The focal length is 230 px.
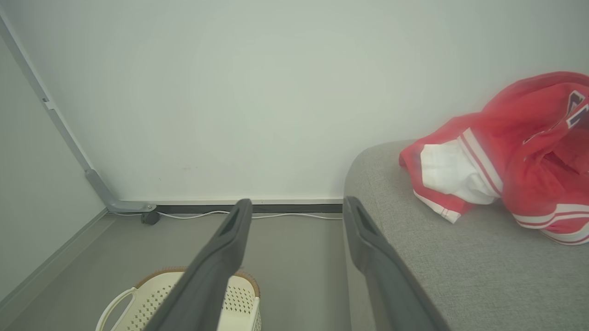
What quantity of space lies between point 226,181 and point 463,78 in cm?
77.7

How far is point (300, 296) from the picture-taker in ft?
1.887

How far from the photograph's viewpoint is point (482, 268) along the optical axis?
8.80 inches

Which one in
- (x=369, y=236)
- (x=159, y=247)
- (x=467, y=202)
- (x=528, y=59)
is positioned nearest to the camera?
(x=369, y=236)

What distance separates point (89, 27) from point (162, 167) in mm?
456

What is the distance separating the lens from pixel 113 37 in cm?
59.9

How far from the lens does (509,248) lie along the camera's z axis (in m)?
0.233

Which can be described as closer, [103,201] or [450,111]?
[450,111]

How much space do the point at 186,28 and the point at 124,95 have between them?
0.304 meters

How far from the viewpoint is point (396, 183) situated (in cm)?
38.5

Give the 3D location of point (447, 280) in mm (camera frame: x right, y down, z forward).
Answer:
(153, 115, 227)

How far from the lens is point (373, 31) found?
536 mm

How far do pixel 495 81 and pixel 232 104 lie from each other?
698mm

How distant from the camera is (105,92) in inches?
27.08

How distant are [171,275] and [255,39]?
1.931 feet

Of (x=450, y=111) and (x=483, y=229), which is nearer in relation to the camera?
(x=483, y=229)

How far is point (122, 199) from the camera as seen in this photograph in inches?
36.90

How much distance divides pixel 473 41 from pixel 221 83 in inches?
25.17

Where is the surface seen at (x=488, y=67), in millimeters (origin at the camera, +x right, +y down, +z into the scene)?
(476, -240, 548)

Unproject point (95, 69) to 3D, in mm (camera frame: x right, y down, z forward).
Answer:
(-588, -284, 650)

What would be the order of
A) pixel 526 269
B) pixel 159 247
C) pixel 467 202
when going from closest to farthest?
1. pixel 526 269
2. pixel 467 202
3. pixel 159 247

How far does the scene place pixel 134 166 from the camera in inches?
33.06

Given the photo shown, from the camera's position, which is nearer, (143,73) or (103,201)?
(143,73)
